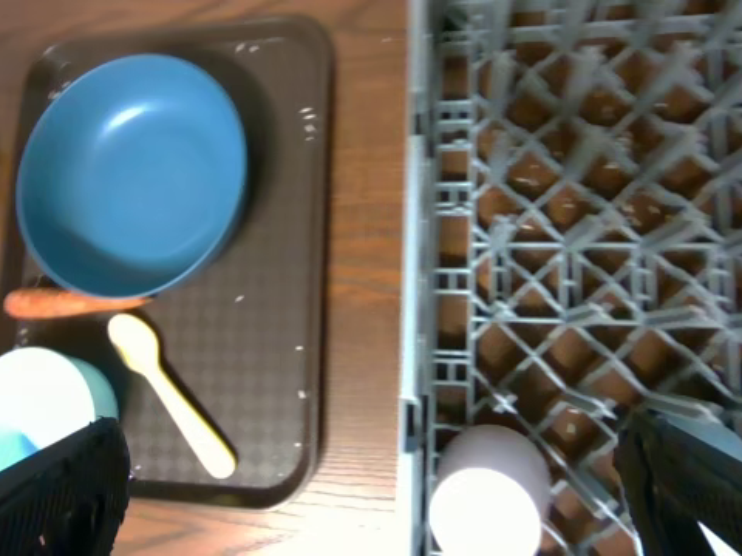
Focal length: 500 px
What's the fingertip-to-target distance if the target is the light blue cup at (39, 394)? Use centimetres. 43.1
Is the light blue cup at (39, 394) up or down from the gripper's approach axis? down
